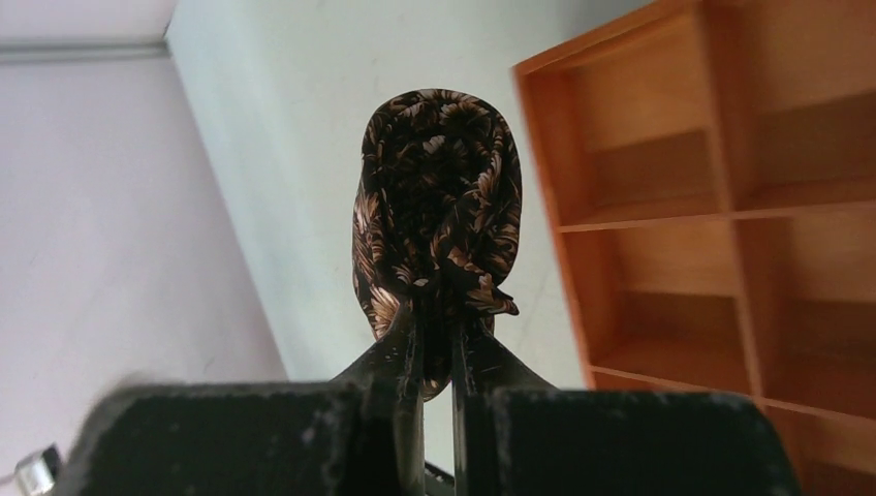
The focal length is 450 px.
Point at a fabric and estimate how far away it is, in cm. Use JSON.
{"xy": [436, 269], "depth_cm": 12.5}
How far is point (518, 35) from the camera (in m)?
0.276
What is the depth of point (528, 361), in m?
0.363
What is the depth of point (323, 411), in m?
0.036
